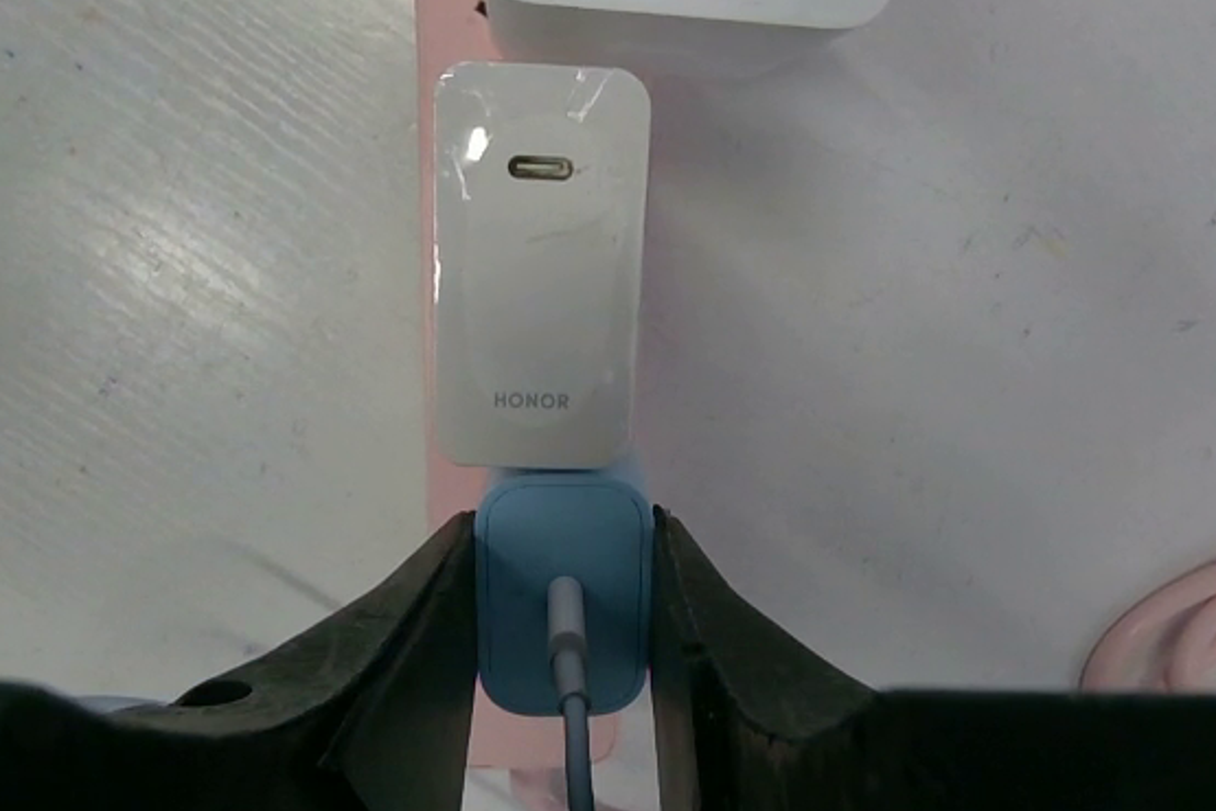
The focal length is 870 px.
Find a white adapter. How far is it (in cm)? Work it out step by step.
Location: (542, 145)
Edge pixels: (525, 465), (545, 67)
Size in pixels = √((545 − 525)² + (465 − 67)²) = 399 px
Real size ≈ 5.4 cm
Distance from the camera = focal length × real size ÷ size in pixels = 870 × 5.4 ÷ 399 = 11.8 cm
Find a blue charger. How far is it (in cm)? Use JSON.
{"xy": [546, 524], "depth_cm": 12.9}
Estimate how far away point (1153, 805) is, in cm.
3.3
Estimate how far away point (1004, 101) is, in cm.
19.7
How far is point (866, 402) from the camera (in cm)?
21.5
